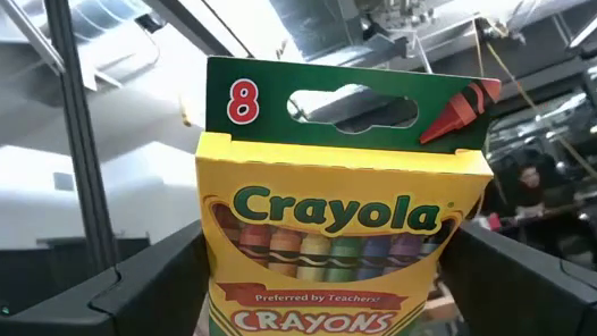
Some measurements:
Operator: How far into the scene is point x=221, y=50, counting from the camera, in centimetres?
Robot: 209.8 cm
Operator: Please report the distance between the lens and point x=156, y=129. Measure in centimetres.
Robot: 367.8 cm
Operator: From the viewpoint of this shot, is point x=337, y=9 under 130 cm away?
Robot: no
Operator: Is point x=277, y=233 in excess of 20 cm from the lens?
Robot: no
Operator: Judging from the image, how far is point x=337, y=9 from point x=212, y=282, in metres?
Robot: 2.818 m
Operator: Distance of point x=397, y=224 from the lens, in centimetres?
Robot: 9.3 cm
